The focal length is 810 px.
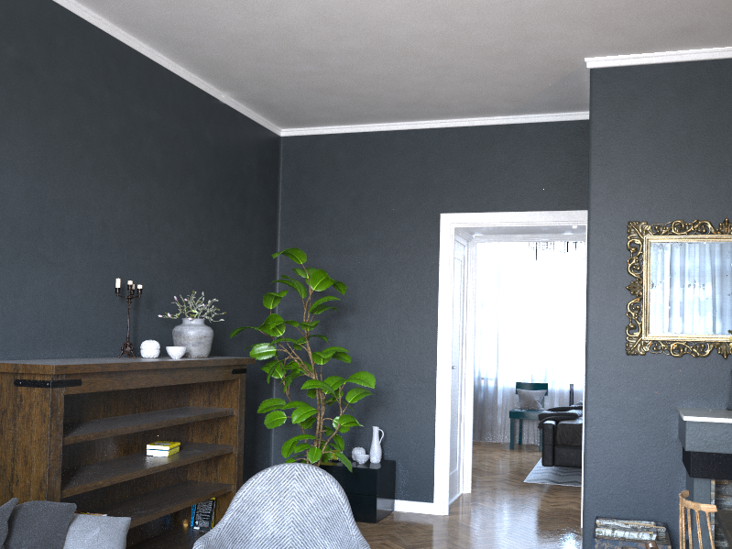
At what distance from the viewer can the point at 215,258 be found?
5661 mm

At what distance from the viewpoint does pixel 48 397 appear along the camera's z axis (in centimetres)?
341

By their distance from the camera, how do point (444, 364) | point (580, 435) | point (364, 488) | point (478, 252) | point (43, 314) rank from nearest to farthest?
point (43, 314), point (364, 488), point (444, 364), point (580, 435), point (478, 252)

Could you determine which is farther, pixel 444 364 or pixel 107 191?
pixel 444 364

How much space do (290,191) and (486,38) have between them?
2.51 m

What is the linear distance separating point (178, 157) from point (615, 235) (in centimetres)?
273

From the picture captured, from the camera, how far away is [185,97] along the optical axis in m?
5.29

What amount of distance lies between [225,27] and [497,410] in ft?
23.5

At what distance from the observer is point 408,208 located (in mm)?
6338

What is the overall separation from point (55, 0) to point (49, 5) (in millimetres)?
47

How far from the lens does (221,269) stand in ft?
18.8

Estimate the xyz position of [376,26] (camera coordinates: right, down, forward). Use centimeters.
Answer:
(6, -134, 445)

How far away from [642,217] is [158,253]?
9.46 feet

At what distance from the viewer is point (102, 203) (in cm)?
445

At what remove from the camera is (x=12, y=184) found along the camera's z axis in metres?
3.80

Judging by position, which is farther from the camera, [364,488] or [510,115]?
[510,115]

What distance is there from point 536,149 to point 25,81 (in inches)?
142

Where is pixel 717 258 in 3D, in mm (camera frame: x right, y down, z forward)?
(1969, -86, 4553)

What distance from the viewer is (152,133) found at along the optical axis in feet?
16.1

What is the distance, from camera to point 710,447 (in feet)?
12.9

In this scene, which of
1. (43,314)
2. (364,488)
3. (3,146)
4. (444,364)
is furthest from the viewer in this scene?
(444,364)

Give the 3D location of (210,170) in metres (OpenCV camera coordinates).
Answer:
(-1.07, -0.71, 5.59)
